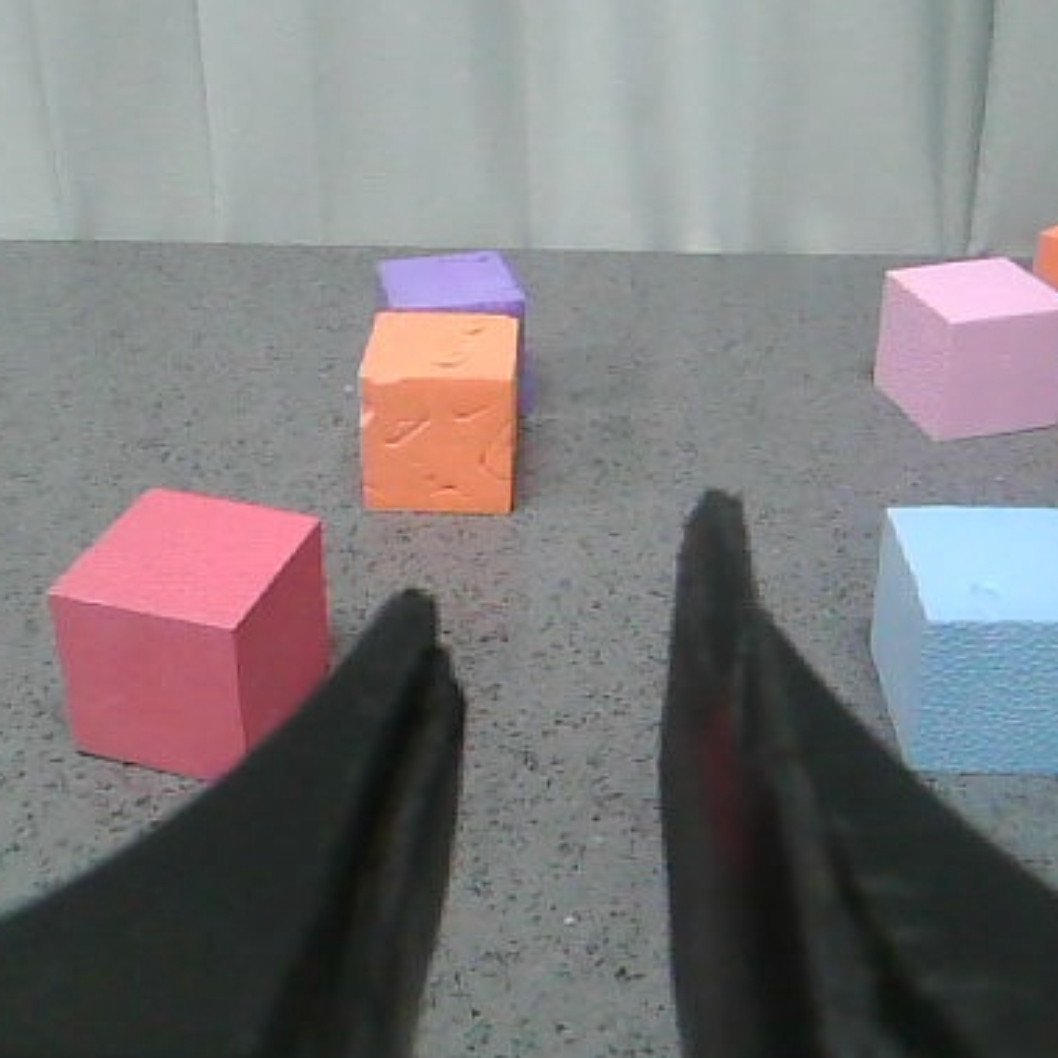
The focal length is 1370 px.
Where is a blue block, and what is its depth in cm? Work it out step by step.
Pixel: (997, 615)
Opposite edges: (1000, 509), (1000, 771)
Size in pixels = 771 - 509 = 262 px
Physical size ~ 8.2 cm
Depth = focal length * physical size / size in pixels = 1370 * 8.2 / 262 = 42.9 cm
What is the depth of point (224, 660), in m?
0.394
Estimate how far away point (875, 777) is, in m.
0.088
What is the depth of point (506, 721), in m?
0.446
